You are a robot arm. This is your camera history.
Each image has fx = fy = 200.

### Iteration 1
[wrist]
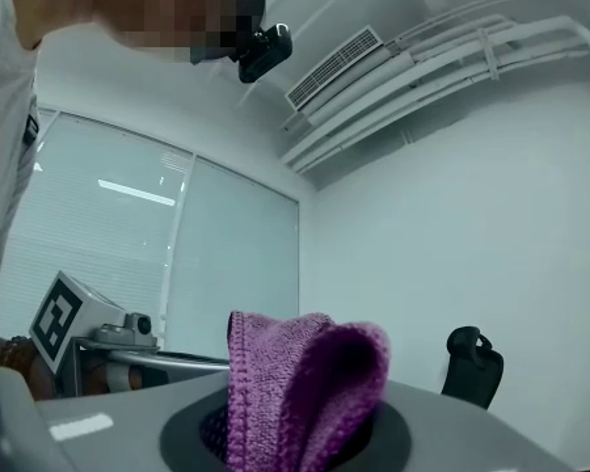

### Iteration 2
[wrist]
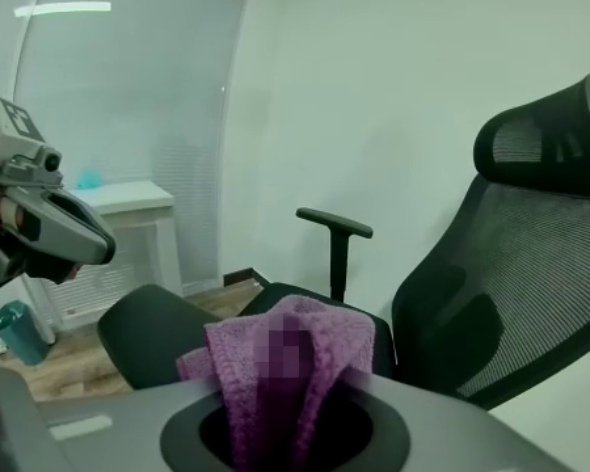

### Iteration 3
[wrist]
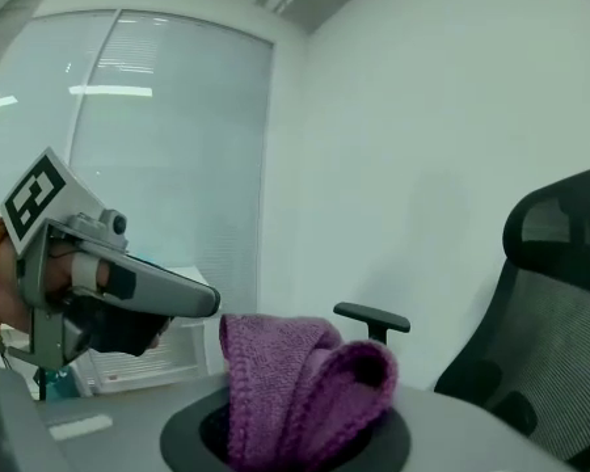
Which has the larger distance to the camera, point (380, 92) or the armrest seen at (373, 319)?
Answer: Point (380, 92).
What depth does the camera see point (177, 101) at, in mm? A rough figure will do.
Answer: About 992mm from the camera.
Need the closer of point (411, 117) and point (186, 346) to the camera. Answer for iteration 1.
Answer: Closer: point (186, 346)
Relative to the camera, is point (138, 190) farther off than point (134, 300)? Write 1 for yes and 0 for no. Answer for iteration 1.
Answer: 1
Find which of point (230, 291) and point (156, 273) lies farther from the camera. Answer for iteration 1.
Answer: Point (230, 291) is farther.
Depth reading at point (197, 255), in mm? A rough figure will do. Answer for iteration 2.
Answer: It's 1269mm away.
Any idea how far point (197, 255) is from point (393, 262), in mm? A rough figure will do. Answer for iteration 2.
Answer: Best guess: 1181mm.
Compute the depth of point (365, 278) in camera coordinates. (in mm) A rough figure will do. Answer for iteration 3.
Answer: The depth is 897mm.
